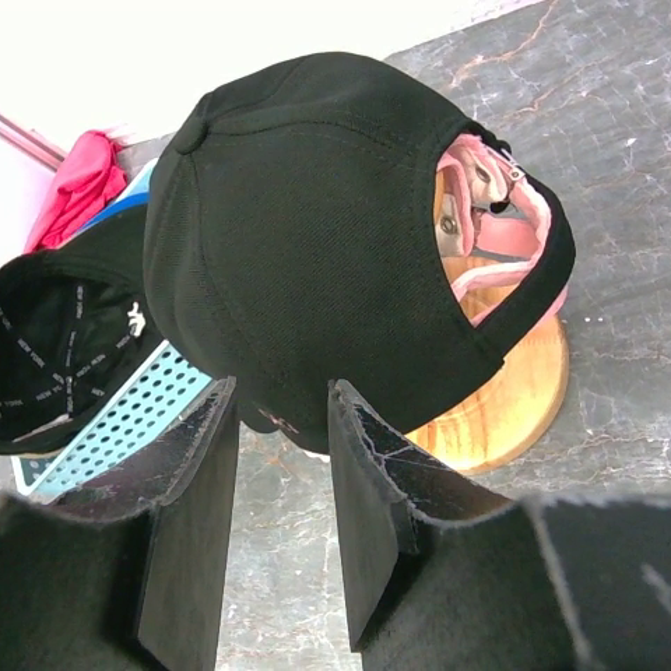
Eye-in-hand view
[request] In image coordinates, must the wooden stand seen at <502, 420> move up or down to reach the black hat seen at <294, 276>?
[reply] Up
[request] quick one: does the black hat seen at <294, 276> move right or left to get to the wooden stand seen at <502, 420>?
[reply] Right
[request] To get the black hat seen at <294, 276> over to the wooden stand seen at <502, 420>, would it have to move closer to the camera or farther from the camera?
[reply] Farther
